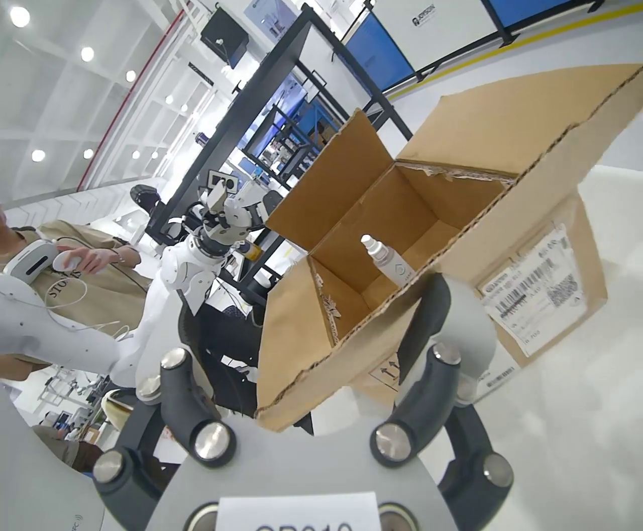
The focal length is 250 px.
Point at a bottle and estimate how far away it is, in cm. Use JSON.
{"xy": [384, 262], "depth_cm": 38.4}
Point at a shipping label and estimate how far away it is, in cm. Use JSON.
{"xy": [538, 296], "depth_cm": 20.5}
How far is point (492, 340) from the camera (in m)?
0.075
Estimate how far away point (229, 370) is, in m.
0.850
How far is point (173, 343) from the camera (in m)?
0.086
